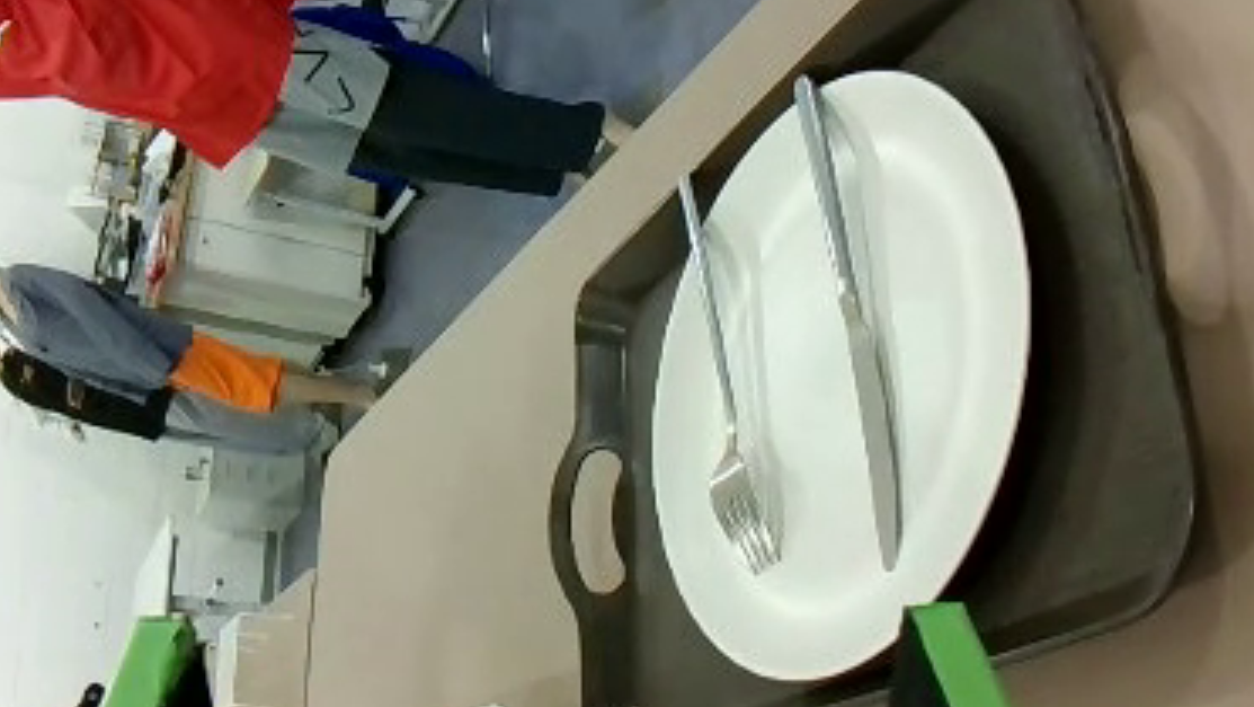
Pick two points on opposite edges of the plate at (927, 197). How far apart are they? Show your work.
Real size: about 25.5 cm
Edge pixels: (780, 679), (902, 72)
Size in the image = sqrt((902 - 780)^2 + (679 - 72)^2) = 619 px
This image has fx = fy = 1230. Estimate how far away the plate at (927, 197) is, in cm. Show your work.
Distance = focal length * real size / size in the image = 1230 * 25.5 / 619 = 50.7 cm
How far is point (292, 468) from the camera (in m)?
5.76
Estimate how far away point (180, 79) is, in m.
2.52
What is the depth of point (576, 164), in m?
2.85
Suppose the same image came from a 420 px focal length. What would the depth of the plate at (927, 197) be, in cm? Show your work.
Distance = focal length * real size / size in the image = 420 * 25.5 / 619 = 17.3 cm
